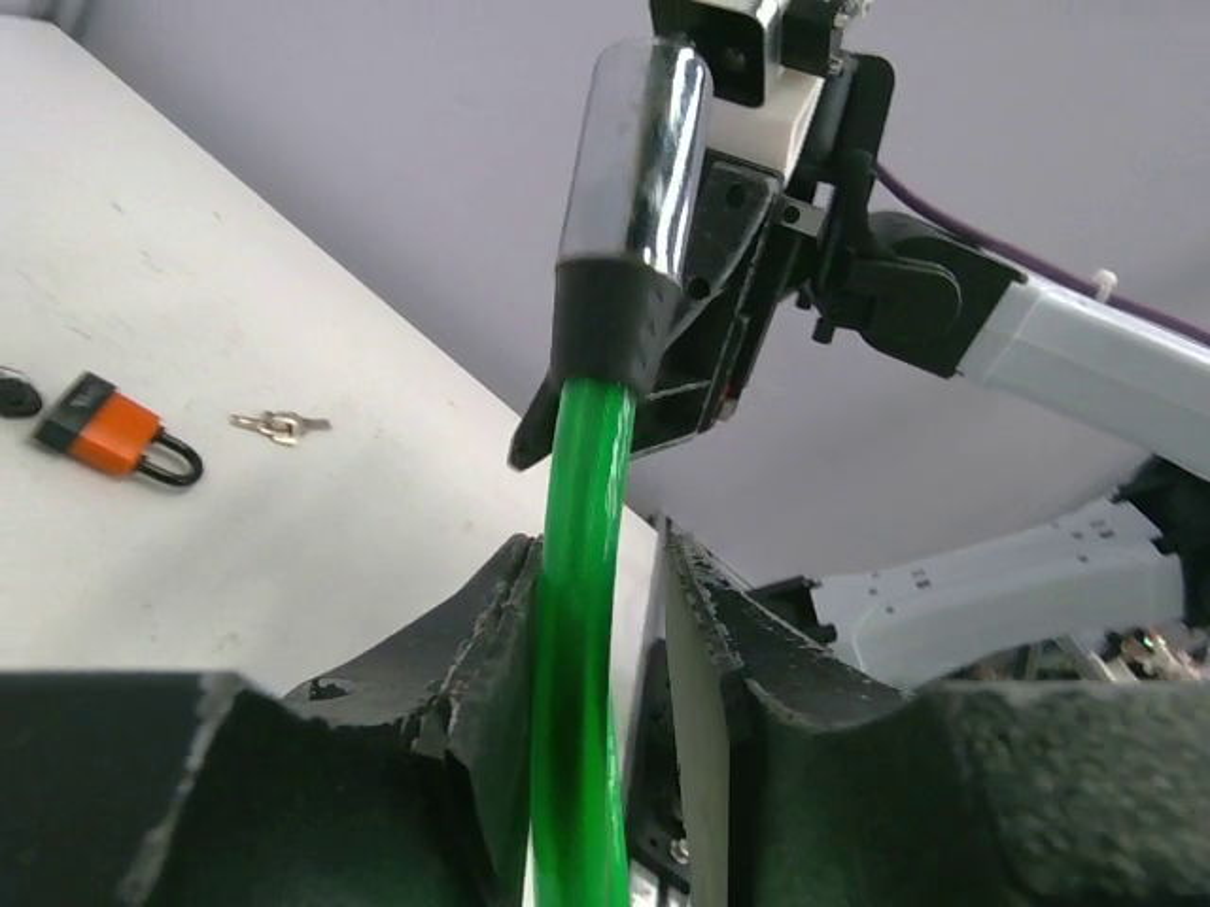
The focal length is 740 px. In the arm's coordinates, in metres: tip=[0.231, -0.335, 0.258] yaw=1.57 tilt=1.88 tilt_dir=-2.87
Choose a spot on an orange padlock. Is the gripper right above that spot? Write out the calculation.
Orange padlock: at (99, 426)
Where the gripper would land: below the picture
Error right in the picture ≈ -0.154 m
Error up in the picture ≈ 0.195 m
Picture right, in the arm's axes = (cos(yaw), sin(yaw)) = (cos(1.57), sin(1.57)) = (0.001, 1.000)
Picture up, in the arm's axes = (-sin(yaw), cos(yaw)) = (-1.000, 0.001)
Move = error right × picture right + error up × picture up = -0.154 × (0.001, 1.000) + 0.195 × (-1.000, 0.001) = (-0.195, -0.154) m
Target = tip + move = (0.231, -0.335) + (-0.195, -0.154) = (0.036, -0.489) m
Length of the move = √((-0.195)² + (-0.154)²) = 0.248 m
Lined up (within 0.02 m)? 0.248 ≥ 0.02, so no
